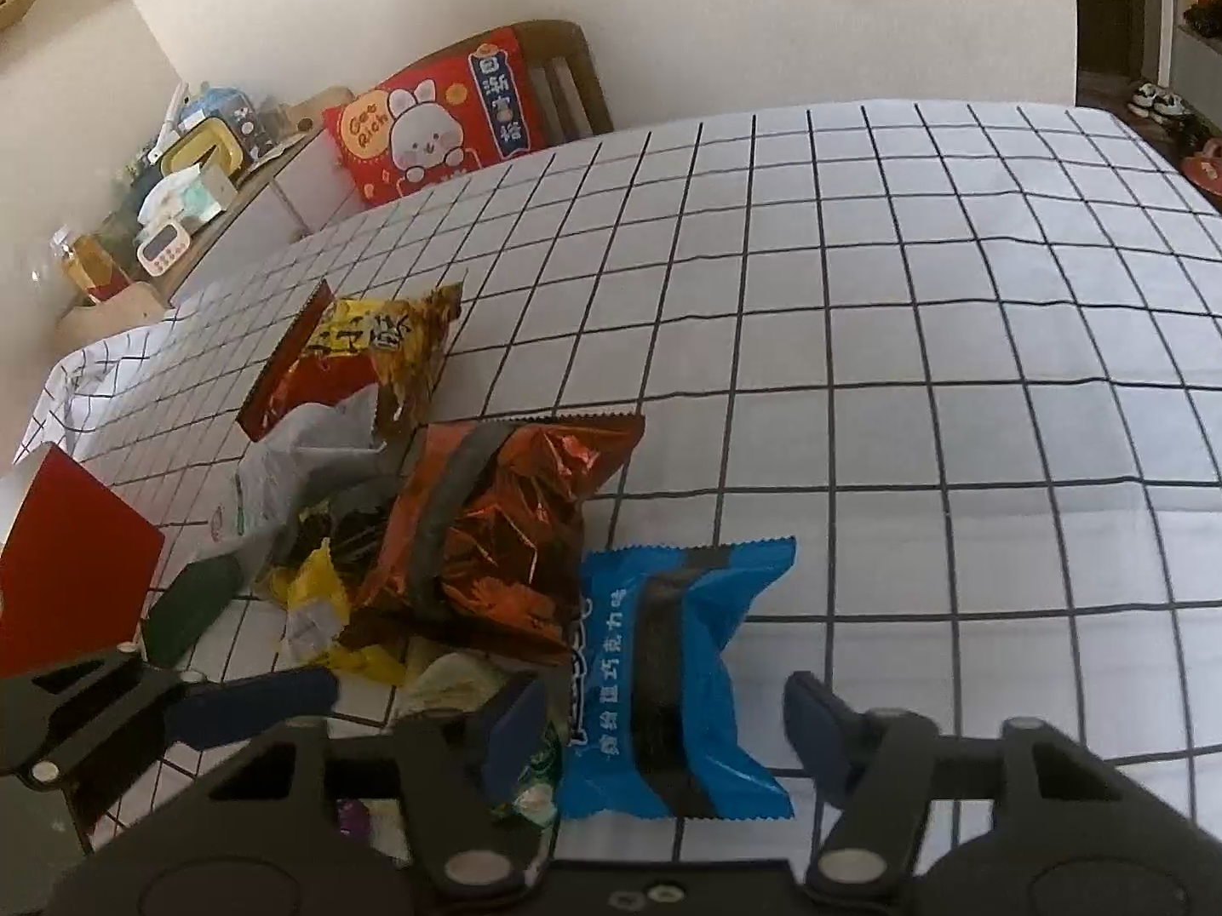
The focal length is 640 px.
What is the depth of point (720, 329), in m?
0.262
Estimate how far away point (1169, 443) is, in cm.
17.8
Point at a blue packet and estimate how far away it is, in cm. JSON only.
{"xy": [655, 728], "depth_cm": 14.5}
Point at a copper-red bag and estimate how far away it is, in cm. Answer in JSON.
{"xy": [479, 558], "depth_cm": 17.5}
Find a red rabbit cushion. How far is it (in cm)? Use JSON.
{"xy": [461, 112], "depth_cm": 78.7}
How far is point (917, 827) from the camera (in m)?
0.062
